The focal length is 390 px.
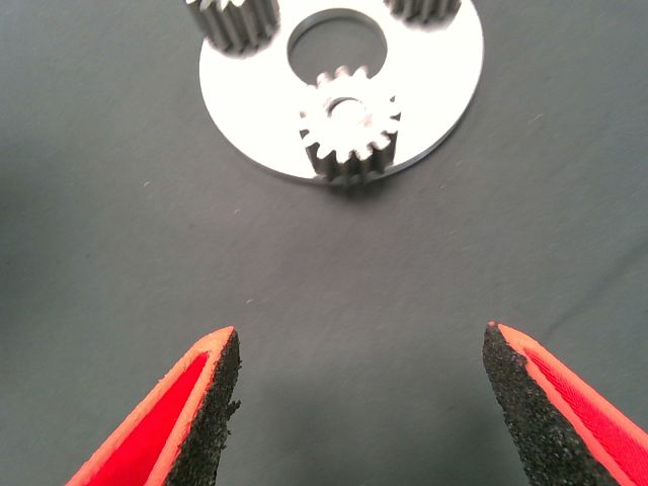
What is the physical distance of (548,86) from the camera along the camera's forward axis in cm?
18.5

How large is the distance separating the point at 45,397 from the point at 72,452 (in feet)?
0.089

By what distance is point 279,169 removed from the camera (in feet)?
0.591

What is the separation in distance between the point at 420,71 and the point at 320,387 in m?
0.152

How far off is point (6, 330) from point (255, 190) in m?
0.132

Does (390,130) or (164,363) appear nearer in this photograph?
(390,130)

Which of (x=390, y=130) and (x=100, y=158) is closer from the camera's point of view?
(x=390, y=130)

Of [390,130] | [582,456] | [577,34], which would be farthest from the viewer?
[577,34]

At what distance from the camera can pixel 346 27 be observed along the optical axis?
20.4 centimetres

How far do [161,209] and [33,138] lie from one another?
8.8 cm

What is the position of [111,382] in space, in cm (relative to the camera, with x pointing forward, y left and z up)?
(16.8, 9.4, -5.8)

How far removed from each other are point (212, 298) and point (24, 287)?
93mm

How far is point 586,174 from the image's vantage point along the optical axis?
17.3cm

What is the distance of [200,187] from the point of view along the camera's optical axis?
0.188m

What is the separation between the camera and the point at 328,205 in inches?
7.10

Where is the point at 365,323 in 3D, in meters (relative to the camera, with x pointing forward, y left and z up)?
(0.166, -0.016, -0.031)

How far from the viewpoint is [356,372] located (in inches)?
6.35

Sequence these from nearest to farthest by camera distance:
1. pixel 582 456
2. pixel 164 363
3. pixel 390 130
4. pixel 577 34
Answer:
pixel 582 456
pixel 390 130
pixel 164 363
pixel 577 34

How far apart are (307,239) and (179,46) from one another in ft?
0.439

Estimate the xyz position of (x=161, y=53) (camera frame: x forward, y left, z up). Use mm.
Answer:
(212, 91, 108)

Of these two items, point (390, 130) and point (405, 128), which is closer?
point (390, 130)

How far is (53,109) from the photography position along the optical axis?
0.684ft

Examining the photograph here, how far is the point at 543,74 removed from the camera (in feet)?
0.614
